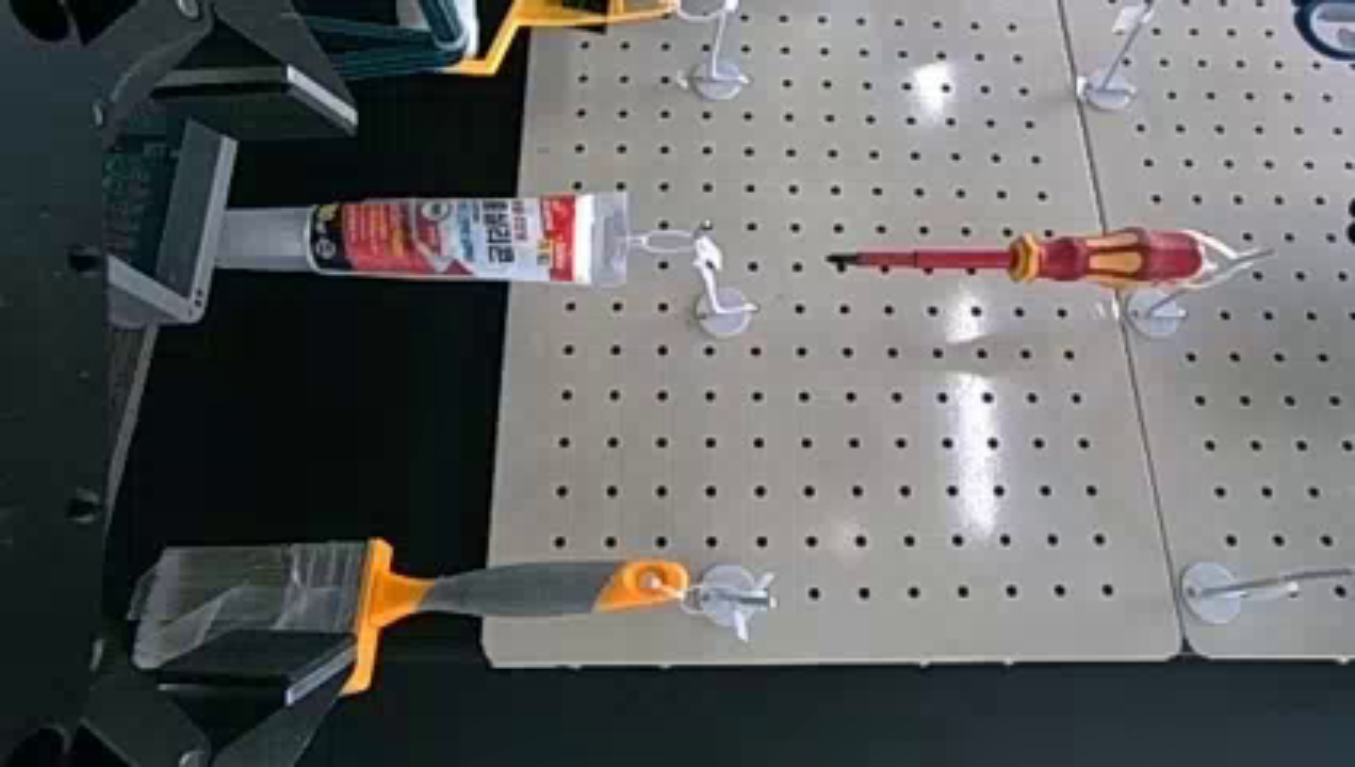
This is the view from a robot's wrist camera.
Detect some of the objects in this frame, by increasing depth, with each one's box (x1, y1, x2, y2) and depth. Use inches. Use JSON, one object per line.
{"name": "red screwdriver", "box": [828, 227, 1205, 288], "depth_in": 14.0}
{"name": "white pegboard hook", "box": [646, 566, 777, 642], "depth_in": 15.3}
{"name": "white pegboard hook", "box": [1179, 562, 1355, 626], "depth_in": 15.6}
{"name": "gray pegboard", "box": [486, 0, 1179, 665], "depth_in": 16.4}
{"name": "white pegboard hook", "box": [1122, 230, 1278, 339], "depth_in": 17.6}
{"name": "white pegboard hook", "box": [678, 0, 751, 102], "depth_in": 19.2}
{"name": "gray pegboard", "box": [1087, 0, 1355, 658], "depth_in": 19.5}
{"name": "white pegboard hook", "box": [1077, 0, 1157, 112], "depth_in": 19.6}

